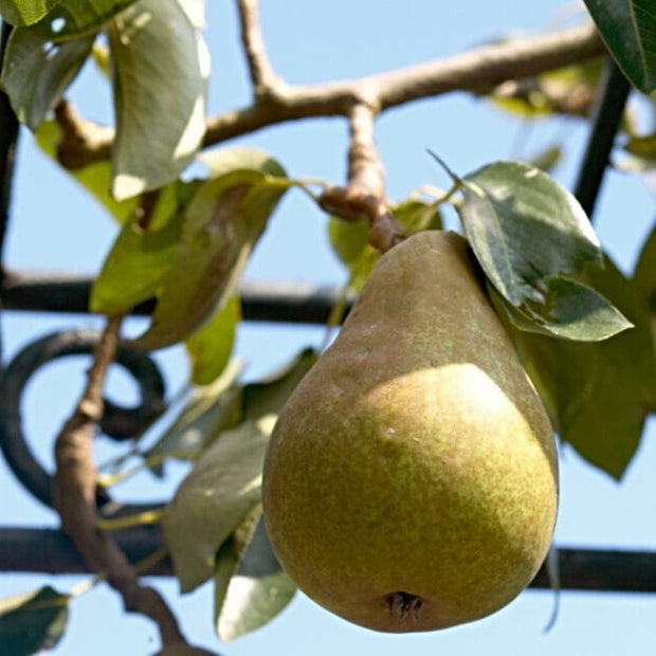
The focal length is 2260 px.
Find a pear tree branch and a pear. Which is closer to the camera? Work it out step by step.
Pear tree branch: at (358, 89), depth ≈ 75.3 cm
Pear: at (415, 453), depth ≈ 52.5 cm
Comparison: 52.5 < 75.3
Closer to the camera: pear
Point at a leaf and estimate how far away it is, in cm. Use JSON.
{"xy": [213, 251], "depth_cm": 67.3}
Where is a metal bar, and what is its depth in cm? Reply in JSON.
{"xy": [601, 135], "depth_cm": 76.5}
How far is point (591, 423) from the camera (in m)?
0.708
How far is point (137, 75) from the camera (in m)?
0.643
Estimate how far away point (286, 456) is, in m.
0.539
